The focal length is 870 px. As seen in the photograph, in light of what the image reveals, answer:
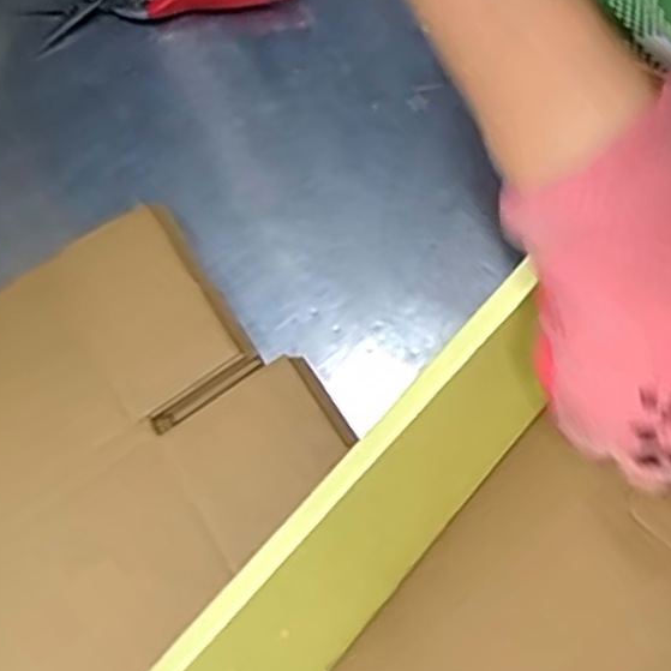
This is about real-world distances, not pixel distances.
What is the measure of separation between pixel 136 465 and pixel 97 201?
15.9cm

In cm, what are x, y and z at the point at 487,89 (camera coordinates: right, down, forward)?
(4.2, -6.8, 23.1)

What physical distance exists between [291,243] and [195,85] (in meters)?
0.129

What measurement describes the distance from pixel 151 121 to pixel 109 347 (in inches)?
6.00

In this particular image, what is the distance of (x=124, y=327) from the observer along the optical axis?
423 millimetres

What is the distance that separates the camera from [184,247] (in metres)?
0.448

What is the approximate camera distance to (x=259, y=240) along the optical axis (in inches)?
17.80

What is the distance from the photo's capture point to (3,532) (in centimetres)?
40.9

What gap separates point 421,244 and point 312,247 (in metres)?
0.056

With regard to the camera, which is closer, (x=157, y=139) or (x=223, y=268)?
(x=223, y=268)

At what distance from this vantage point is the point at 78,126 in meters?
0.513

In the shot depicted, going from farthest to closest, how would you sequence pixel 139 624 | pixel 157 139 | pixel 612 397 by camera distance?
pixel 157 139, pixel 139 624, pixel 612 397

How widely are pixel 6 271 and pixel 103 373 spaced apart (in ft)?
0.362

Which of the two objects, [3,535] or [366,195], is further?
[366,195]

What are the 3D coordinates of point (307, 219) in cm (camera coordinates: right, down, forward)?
(-1.3, -6.2, 45.3)

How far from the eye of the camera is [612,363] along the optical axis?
22.0cm

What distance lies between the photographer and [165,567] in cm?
39.9

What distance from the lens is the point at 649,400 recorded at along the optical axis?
8.71 inches

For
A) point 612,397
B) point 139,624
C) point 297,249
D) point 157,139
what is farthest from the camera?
point 157,139

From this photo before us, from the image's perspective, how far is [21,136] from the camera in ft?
1.717

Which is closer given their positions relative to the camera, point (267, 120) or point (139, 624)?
point (139, 624)

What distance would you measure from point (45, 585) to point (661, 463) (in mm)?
276

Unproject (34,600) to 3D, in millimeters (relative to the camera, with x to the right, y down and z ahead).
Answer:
(-123, 107, 400)
